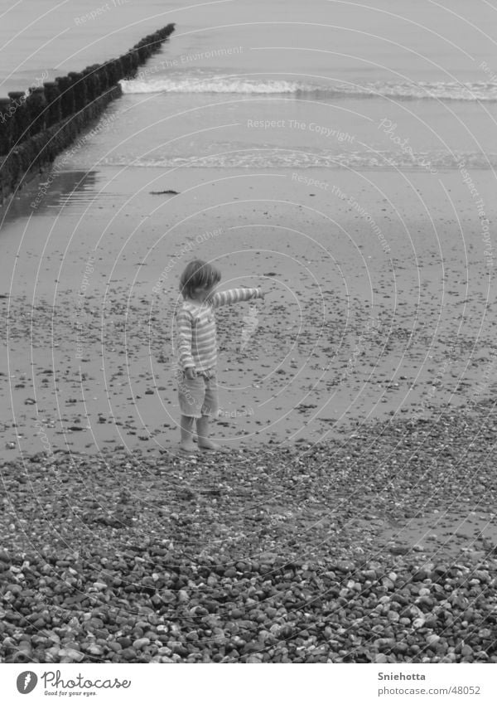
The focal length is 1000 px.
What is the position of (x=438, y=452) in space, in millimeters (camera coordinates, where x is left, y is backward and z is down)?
(-1581, -8312, 834)

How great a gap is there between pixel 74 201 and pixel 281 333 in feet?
30.4

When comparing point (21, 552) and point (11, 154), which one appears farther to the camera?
point (11, 154)

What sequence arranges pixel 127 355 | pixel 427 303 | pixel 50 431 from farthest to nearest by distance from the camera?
pixel 427 303
pixel 127 355
pixel 50 431

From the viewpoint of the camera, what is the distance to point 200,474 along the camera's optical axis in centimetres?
791

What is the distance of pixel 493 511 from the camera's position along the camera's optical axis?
7.23m

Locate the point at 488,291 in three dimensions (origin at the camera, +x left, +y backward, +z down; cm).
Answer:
(-329, -1372, -83)

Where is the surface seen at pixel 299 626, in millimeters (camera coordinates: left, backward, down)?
(-285, -5598, 1536)

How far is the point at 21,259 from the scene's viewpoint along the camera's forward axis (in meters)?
15.1

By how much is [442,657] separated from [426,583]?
2.55 ft

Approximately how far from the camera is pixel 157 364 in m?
10.6

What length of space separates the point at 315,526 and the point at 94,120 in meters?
28.7

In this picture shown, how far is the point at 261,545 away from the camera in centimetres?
658

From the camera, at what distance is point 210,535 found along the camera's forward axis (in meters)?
6.77

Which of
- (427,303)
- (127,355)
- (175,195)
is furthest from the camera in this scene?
(175,195)

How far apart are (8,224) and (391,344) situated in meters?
8.95

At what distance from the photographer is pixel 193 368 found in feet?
27.8

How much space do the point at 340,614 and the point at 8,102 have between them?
62.8 feet

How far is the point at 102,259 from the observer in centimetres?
1509

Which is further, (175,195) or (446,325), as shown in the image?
(175,195)

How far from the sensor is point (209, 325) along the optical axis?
8.60m

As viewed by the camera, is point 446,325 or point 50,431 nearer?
point 50,431

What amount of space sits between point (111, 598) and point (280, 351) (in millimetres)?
5545
